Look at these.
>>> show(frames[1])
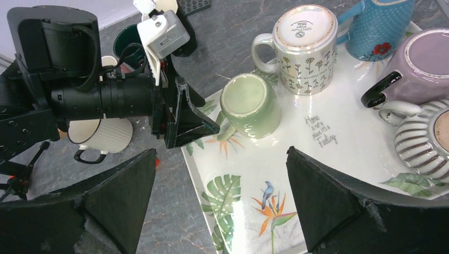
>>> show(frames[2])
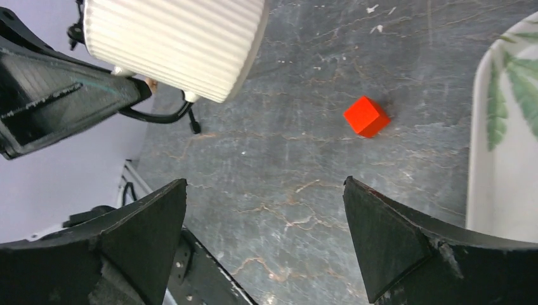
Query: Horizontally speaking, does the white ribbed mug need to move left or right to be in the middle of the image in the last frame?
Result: Right
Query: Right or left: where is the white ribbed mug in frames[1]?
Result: Left
